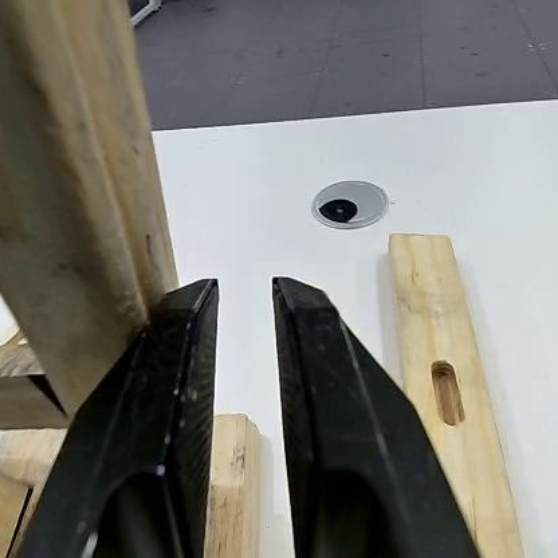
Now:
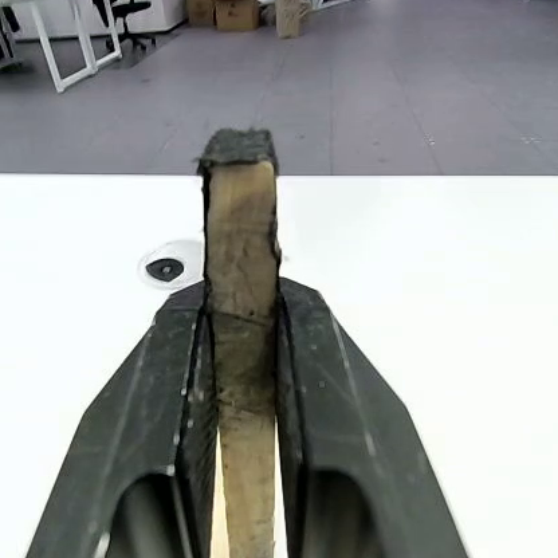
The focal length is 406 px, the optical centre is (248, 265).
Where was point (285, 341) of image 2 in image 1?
on the gripper
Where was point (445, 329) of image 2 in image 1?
out of view
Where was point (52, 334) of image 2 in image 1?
[260, 271]
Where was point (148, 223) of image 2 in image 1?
[308, 167]
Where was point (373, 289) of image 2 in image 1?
out of view
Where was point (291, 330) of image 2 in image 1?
on the gripper
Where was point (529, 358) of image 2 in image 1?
out of view
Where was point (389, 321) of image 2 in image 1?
out of view
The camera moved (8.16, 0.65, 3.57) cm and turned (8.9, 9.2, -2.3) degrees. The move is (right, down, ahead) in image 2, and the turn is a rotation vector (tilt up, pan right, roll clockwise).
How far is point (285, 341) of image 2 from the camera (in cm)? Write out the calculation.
Same point in image 1: it moves with the camera, so can't triangulate
Estimated depth ~ 7.3 cm
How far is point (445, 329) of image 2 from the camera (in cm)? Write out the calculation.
Same point in image 1: out of view, so can't triangulate
Estimated depth ~ 23.5 cm
